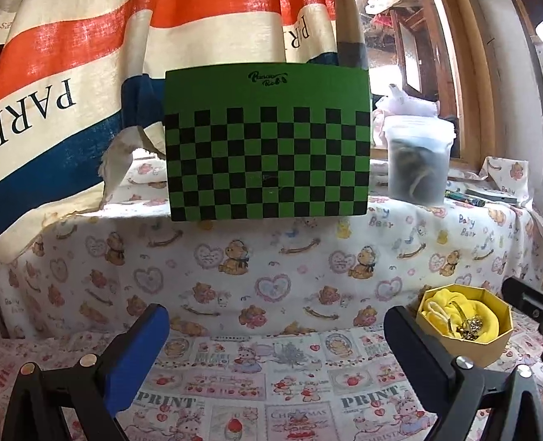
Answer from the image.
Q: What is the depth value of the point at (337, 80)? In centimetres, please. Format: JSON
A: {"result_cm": 18.5}
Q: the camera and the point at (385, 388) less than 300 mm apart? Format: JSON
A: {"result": true}
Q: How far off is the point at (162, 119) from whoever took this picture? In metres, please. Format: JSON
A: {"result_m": 0.243}
